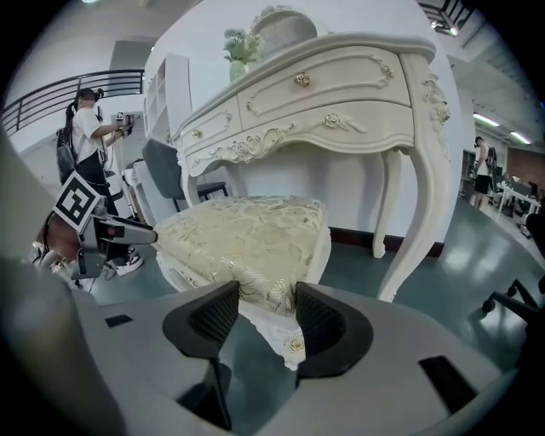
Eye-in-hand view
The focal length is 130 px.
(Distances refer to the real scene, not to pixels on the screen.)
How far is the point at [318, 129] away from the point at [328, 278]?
The point at [328, 278] lies at a distance from the point at [318, 129] of about 0.611 metres.

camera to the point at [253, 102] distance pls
The point at [253, 102] is at a depth of 0.270 metres.

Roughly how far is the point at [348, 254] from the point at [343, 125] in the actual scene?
The estimated distance from the point at [343, 125] to the point at [348, 254] is 0.672 metres.

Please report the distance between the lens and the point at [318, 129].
Along the camera's viewing axis, the point at [318, 129] is 0.217 metres out.

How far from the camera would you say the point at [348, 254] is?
In this image, the depth of the point at [348, 254] is roughly 0.651 metres.

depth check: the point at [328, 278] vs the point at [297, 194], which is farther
Of the point at [328, 278] and the point at [297, 194], the more remote from the camera is the point at [297, 194].

